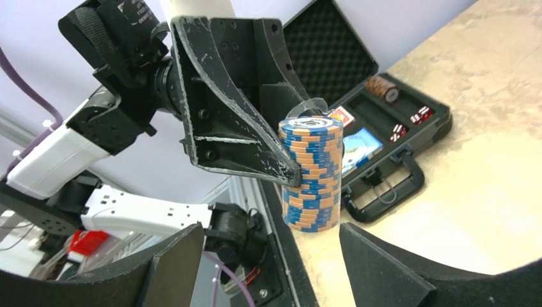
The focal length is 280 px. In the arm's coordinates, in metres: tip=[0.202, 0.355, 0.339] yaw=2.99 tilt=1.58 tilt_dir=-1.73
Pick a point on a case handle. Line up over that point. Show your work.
Case handle: at (407, 188)
Where the gripper would land: below the picture
Error right in the picture ≈ 0.060 m
Error up in the picture ≈ 0.214 m
Picture right, in the arm's axes = (cos(yaw), sin(yaw)) = (cos(2.99), sin(2.99)) = (-0.989, 0.151)
Picture up, in the arm's axes = (-sin(yaw), cos(yaw)) = (-0.151, -0.989)
Move = error right × picture right + error up × picture up = 0.060 × (-0.989, 0.151) + 0.214 × (-0.151, -0.989) = (-0.092, -0.203) m
Goal = tip + move = (0.202, 0.355) + (-0.092, -0.203) = (0.110, 0.152) m
Length of the move = √((-0.092)² + (-0.203)²) = 0.223 m
Already lined up (within 0.02 m)? 0.223 ≥ 0.02, so no
